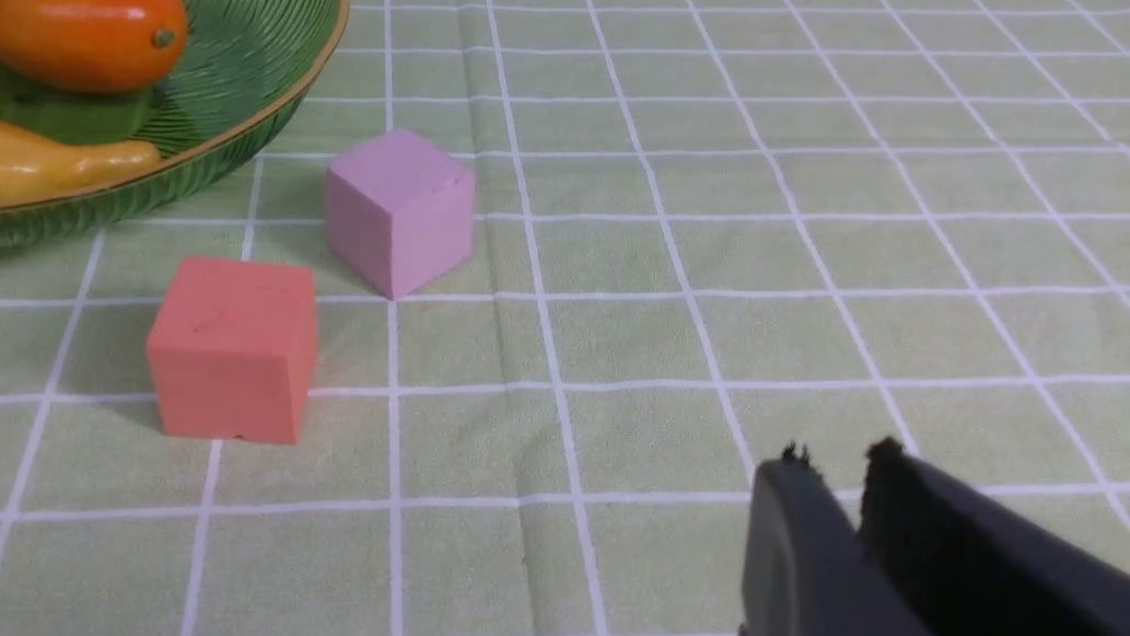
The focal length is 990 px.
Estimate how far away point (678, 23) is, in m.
0.478
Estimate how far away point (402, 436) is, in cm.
28.2
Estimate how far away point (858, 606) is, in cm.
8.4
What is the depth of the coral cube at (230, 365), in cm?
27.3
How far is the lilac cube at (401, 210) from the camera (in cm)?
32.4
